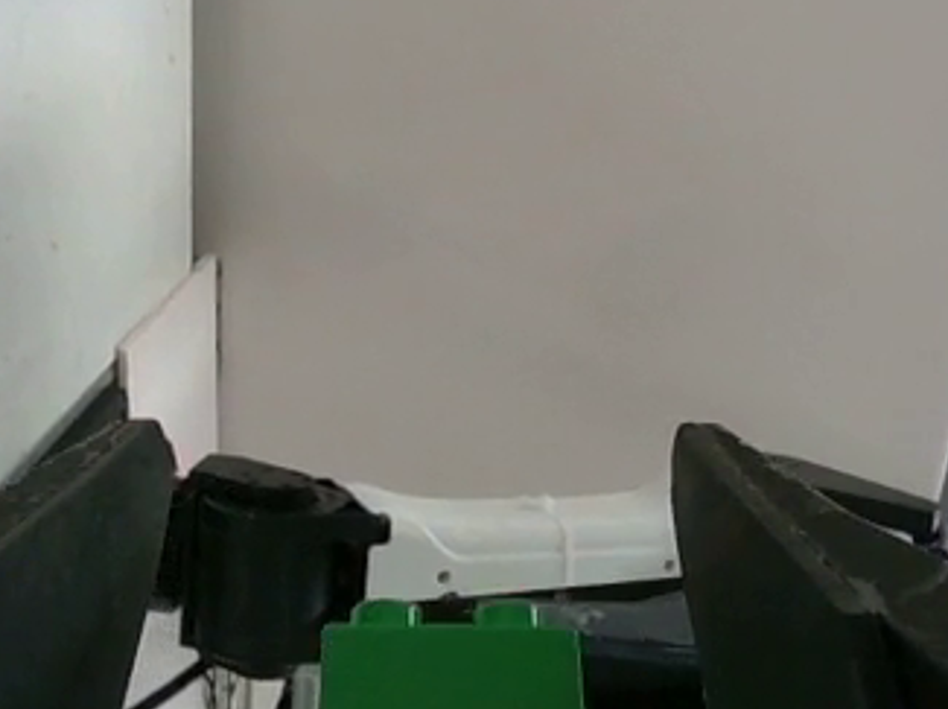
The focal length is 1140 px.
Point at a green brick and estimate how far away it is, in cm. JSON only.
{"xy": [430, 704], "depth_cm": 13.4}
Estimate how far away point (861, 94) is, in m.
0.737
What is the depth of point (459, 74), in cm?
73.8
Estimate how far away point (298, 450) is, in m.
0.837
